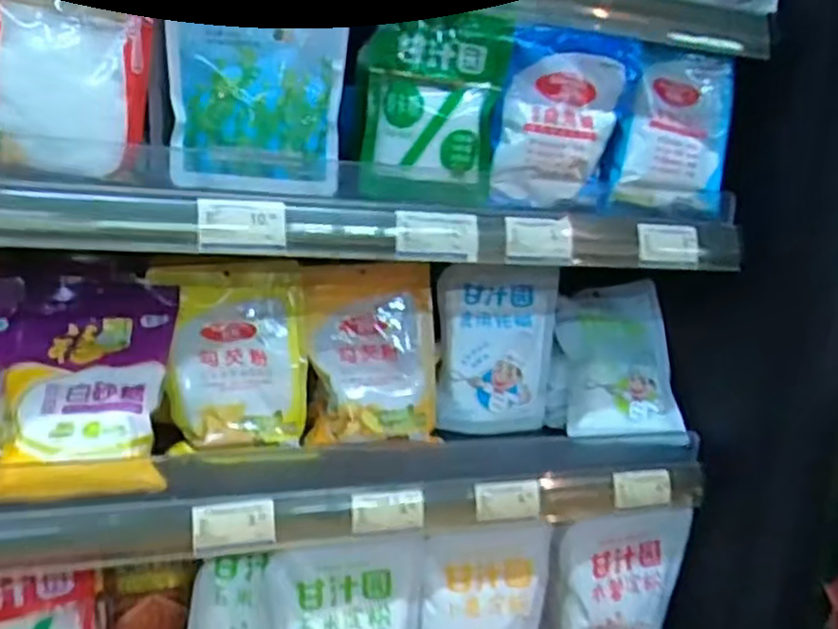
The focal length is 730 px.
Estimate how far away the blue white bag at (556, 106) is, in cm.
66.4
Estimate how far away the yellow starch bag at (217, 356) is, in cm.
71.9
